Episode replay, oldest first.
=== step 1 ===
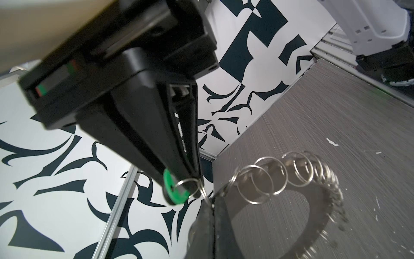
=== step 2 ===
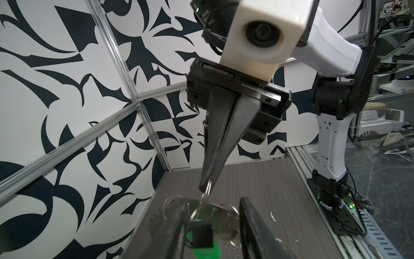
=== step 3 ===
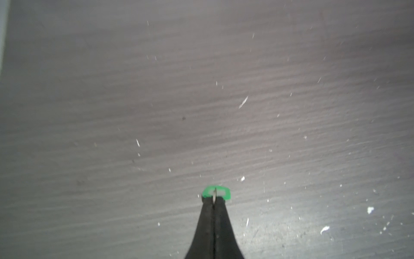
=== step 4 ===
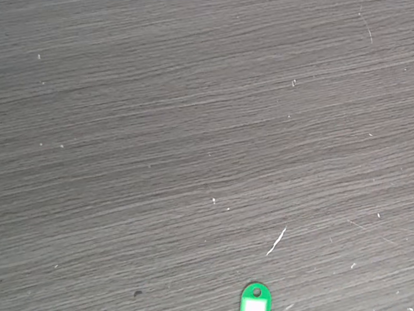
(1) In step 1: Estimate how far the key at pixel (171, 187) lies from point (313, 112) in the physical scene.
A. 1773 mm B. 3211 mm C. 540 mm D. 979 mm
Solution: C.
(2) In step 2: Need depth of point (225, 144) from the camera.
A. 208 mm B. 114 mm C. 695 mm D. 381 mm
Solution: B.
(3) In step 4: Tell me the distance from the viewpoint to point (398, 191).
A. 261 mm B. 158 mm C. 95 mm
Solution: A.
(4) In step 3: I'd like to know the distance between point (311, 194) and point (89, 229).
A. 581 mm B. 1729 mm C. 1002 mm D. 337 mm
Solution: D.
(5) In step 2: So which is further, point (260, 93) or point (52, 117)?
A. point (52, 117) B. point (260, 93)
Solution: A.
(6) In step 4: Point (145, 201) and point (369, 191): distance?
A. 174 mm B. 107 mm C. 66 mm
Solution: A.
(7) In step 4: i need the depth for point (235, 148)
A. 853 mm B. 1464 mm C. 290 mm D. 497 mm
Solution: C.
